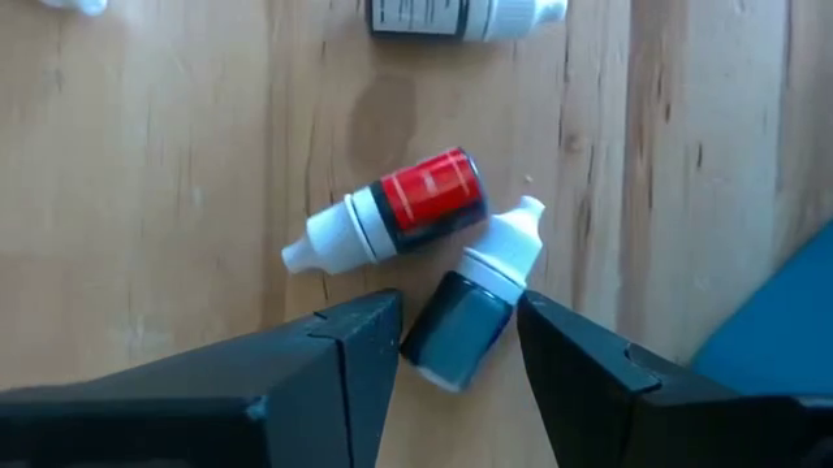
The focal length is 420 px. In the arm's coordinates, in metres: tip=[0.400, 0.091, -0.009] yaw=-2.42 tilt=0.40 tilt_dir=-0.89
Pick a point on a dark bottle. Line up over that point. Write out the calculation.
Dark bottle: at (475, 308)
Going straight down, the gripper lands at: (465, 305)
Gap right in the picture ~ 0.000 m
Gap up in the picture ~ 0.001 m
Picture right, in the arm's axes = (cos(yaw), sin(yaw)) = (cos(-2.42), sin(-2.42)) = (-0.751, -0.661)
Picture up, in the arm's axes = (-sin(yaw), cos(yaw)) = (0.661, -0.751)
Move = gap right * picture right + gap up * picture up = 0.000 * (-0.751, -0.661) + 0.001 * (0.661, -0.751) = (0.001, -0.001) m
Goal = tip + move = (0.400, 0.091) + (0.001, -0.001) = (0.401, 0.090) m
Length of the move = sqrt(0.001**2 + (-0.001)**2) = 0.001 m
Lined up to begin with (within 0.02 m)? 0.001 < 0.02, so yes
